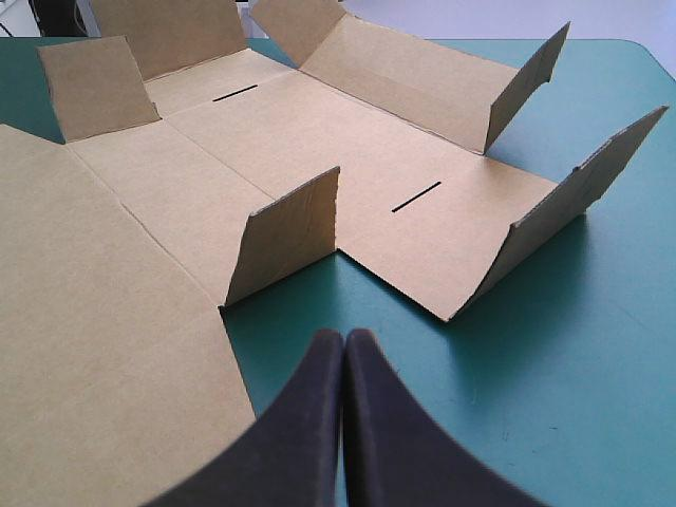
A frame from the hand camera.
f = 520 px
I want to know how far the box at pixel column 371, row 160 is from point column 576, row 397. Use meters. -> 0.270
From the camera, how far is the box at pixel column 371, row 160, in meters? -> 0.488
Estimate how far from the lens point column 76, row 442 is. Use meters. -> 0.278
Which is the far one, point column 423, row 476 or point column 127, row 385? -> point column 127, row 385
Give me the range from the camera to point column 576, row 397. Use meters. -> 0.294
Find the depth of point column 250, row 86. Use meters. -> 0.618
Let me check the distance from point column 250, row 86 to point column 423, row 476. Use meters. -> 0.598
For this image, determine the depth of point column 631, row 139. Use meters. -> 0.339
